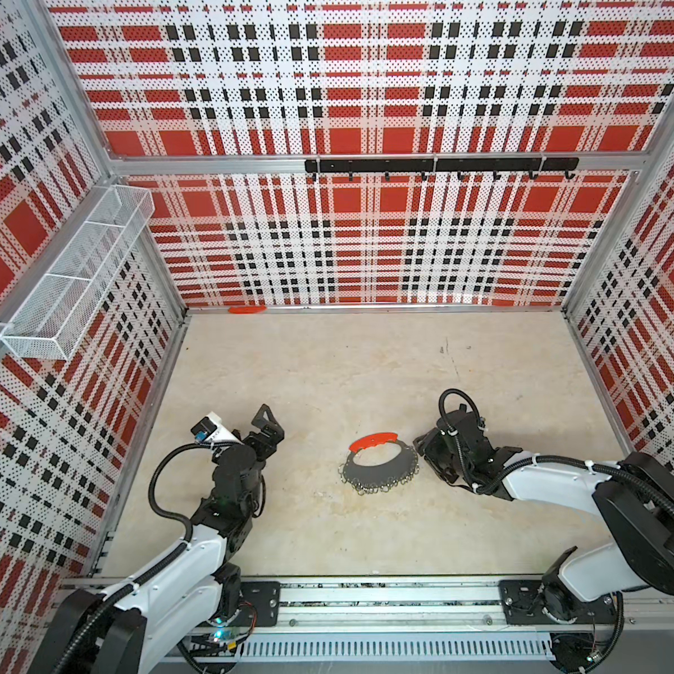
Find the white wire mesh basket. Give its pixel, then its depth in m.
(74, 286), 0.759 m
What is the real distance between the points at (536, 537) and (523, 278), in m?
0.722
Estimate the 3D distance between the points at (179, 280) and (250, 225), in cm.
30.3
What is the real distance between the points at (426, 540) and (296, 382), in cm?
49.4
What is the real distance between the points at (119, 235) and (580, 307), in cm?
121.2
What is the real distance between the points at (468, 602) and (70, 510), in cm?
78.4
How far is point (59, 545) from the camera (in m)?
0.775
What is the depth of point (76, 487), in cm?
82.5
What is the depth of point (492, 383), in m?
1.076
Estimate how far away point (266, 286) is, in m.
1.251
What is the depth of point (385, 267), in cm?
120.5
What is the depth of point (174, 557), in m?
0.534
